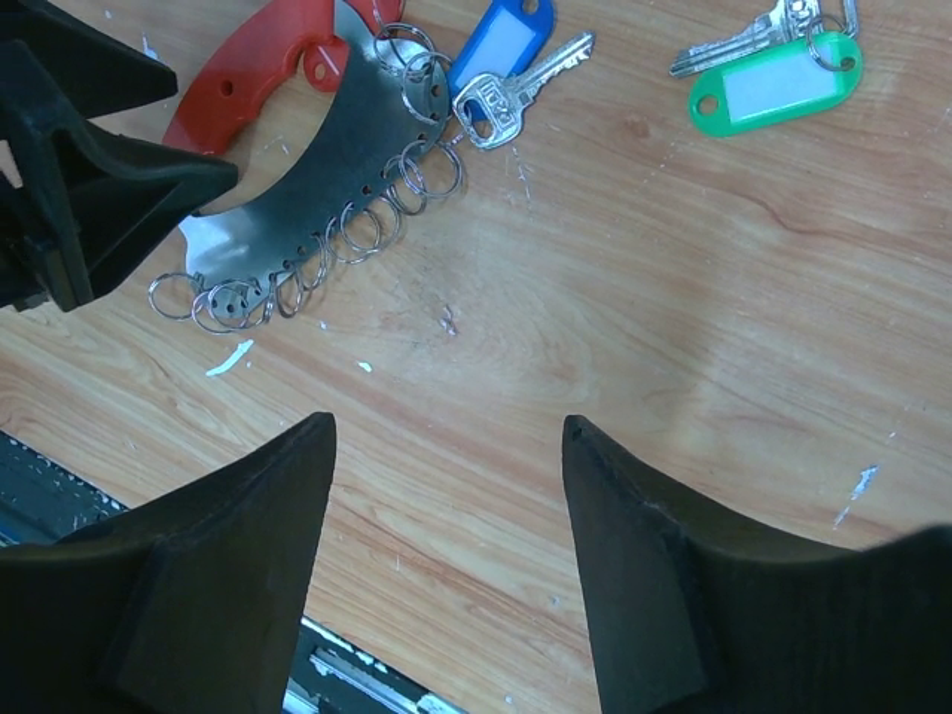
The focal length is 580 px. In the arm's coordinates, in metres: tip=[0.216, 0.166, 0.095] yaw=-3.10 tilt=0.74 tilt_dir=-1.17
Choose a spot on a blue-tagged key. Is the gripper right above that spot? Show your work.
Blue-tagged key: at (513, 29)
Spot straight below the gripper: (521, 366)
Error right in the picture ≈ -0.003 m
Error up in the picture ≈ 0.121 m
Picture right, in the arm's axes = (cos(yaw), sin(yaw)) = (cos(-3.10), sin(-3.10)) = (-0.999, -0.042)
Picture up, in the arm's axes = (-sin(yaw), cos(yaw)) = (0.042, -0.999)
Move = error right · picture right + error up · picture up = -0.003 · (-0.999, -0.042) + 0.121 · (0.042, -0.999) = (0.008, -0.121) m
Target = tip + move = (0.216, 0.166) + (0.008, -0.121) = (0.224, 0.045) m
Length of the move = √(0.008² + (-0.121)²) = 0.121 m
Lined up (within 0.02 m)? 0.121 ≥ 0.02, so no
